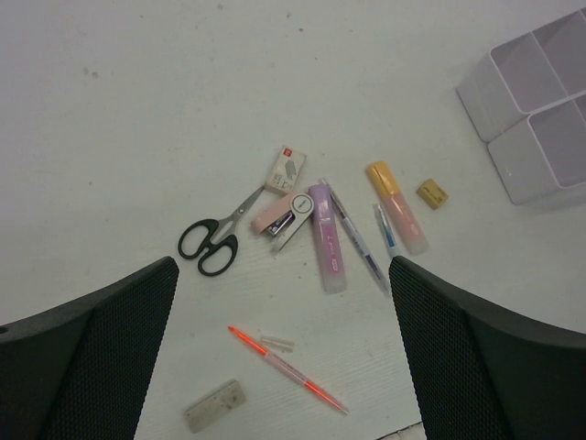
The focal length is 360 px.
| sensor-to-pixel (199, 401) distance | 0.333 meters |
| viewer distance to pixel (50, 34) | 0.406 meters |
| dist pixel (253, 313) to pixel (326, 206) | 0.137 meters |
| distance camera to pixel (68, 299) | 0.337 meters |
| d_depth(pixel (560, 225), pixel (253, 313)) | 0.099 meters |
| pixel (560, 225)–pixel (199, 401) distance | 0.484 meters |
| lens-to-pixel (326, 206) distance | 0.391 meters |
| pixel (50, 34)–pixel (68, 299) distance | 0.305 meters |
